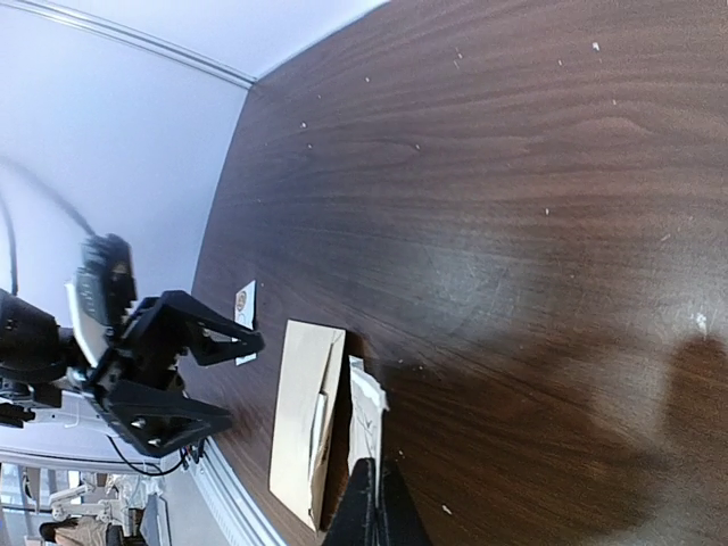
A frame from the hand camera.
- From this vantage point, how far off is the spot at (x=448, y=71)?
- Measured from the camera, the spot at (x=448, y=71) is 0.330 m away.
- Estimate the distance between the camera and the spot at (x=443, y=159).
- The spot at (x=443, y=159) appears at a camera distance of 0.316 m.
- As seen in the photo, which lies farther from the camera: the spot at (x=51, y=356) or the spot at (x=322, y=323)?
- Comparing the spot at (x=322, y=323) and the spot at (x=51, y=356), the more distant object is the spot at (x=322, y=323).
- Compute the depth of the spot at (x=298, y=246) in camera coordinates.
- From the lens, the spot at (x=298, y=246) is about 0.466 m away.
